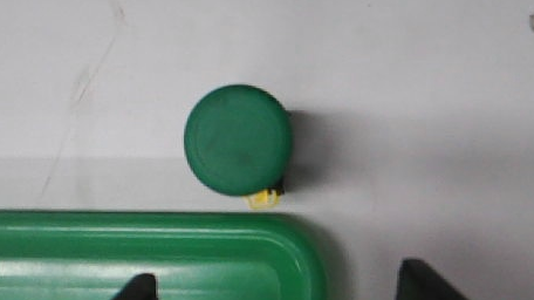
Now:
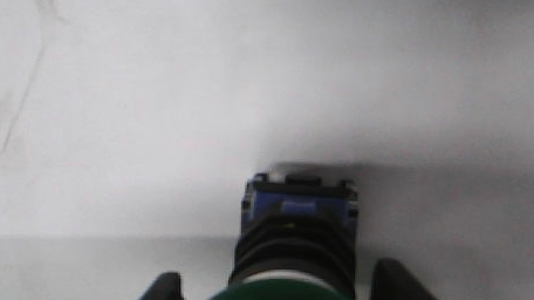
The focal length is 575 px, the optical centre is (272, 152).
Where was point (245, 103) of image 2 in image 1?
[233, 75]
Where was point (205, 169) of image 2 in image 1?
hidden
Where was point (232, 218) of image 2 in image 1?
hidden
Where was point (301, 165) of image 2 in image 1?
hidden
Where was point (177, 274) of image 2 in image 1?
on the gripper
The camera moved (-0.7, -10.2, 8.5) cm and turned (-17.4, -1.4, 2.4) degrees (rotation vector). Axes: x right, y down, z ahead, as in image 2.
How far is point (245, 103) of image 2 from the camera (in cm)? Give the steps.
In image 1: (233, 75)
Lens distortion: small
Without the rotation = (233, 75) rotated by (17.4, 1.4, -2.4) degrees = (237, -114)
Disparity in y = -114 - 103 = -217 px
Pixels from centre = -114 - 152 = -266 px
Depth = (focal length * move down - pixels from centre * move ahead) / disparity = (575 * (-10.2) - (-266) * 8.5) / (-217) = (-5865 - (-2261)) / (-217) = -3604 / (-217) = 16.6 cm
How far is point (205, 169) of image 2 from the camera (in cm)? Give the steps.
In image 1: hidden, so can't triangulate
Depth ~ 17.1 cm
